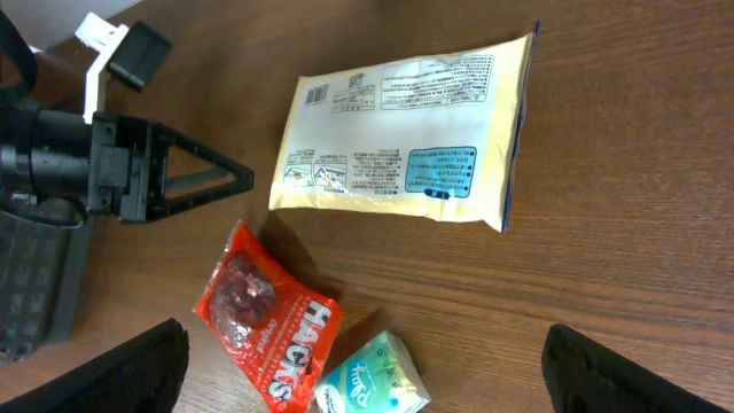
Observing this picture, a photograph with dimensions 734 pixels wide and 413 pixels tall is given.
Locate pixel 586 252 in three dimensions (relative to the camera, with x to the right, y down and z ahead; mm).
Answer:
(139, 30, 231)

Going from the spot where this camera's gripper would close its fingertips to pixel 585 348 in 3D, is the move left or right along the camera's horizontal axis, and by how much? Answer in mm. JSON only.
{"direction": "right", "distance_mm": 47}

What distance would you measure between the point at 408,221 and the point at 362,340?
102mm

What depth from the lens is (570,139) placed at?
246 mm

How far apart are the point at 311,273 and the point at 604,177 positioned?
0.237m

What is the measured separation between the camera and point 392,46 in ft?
1.093

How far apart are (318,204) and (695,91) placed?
26.2cm

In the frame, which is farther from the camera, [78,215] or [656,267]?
[78,215]

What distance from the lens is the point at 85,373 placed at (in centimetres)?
6.5

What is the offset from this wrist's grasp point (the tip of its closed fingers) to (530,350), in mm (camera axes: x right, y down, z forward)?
(107, 58, 142)

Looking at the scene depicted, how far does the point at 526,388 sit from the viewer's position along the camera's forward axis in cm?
23.4

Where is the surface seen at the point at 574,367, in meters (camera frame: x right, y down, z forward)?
(0.046, 0.036, 0.081)

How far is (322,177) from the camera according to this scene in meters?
0.306

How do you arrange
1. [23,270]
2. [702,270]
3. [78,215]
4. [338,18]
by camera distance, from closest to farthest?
[702,270]
[338,18]
[23,270]
[78,215]

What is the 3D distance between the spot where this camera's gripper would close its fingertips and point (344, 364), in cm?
19.5

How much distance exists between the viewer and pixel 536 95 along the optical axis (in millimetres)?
262

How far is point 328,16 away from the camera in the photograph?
0.380 meters

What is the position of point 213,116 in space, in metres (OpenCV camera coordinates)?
(-0.181, -0.108, 0.449)

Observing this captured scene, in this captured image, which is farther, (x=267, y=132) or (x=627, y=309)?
(x=267, y=132)

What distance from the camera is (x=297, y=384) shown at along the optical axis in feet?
0.961

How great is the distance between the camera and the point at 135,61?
0.251m

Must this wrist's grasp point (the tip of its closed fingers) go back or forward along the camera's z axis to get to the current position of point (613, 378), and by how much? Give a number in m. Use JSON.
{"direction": "back", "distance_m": 0.026}

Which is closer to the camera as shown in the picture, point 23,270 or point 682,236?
point 682,236

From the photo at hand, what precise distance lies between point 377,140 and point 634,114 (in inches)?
6.64

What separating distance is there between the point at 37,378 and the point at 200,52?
0.544m

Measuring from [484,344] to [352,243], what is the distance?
0.129m

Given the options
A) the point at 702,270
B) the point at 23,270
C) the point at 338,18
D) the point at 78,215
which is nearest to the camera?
the point at 702,270
